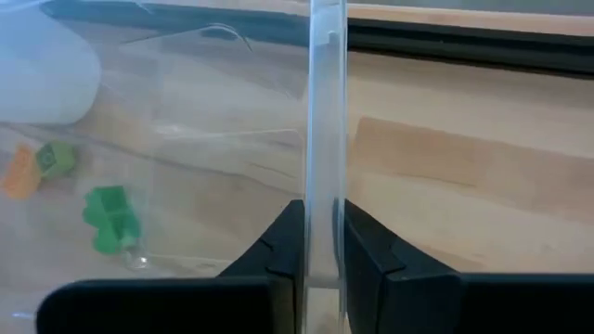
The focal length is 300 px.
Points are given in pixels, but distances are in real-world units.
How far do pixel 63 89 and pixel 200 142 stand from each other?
0.712 feet

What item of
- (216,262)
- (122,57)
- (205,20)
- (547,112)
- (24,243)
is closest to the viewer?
(547,112)

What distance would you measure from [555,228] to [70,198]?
0.466 m

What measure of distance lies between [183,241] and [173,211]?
32mm

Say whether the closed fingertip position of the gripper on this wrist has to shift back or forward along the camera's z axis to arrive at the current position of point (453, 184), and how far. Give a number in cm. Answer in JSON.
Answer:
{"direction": "forward", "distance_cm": 11.5}

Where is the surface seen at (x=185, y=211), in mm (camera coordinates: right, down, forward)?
(-109, 45, 299)

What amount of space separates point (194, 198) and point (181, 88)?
115mm

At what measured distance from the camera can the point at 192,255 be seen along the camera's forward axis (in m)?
0.291

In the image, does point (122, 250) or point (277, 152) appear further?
point (122, 250)

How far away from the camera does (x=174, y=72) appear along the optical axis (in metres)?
0.318

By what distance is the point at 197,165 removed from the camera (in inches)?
11.76

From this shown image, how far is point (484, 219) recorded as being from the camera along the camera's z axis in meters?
0.216

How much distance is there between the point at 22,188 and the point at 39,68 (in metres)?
0.156

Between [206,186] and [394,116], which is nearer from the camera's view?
[394,116]

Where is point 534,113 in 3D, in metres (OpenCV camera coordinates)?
(0.169, -0.037, 0.211)

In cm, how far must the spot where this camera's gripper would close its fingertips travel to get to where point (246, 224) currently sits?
17.9

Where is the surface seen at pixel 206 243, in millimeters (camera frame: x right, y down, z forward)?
(-84, 74, 288)

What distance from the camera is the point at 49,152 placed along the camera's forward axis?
372 millimetres

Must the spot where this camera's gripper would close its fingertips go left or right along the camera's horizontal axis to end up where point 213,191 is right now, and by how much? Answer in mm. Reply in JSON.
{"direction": "left", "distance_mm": 88}

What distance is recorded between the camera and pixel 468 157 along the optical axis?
22.3cm

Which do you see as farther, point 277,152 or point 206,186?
point 206,186

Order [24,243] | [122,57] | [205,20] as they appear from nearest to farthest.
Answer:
[205,20] → [122,57] → [24,243]

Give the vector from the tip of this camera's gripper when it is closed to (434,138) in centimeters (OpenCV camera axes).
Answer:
(9.6, -4.0, 12.2)

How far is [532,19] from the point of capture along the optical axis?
210 millimetres

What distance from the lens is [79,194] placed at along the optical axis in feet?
1.143

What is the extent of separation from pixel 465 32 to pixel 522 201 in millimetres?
128

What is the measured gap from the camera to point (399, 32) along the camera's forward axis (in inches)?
9.42
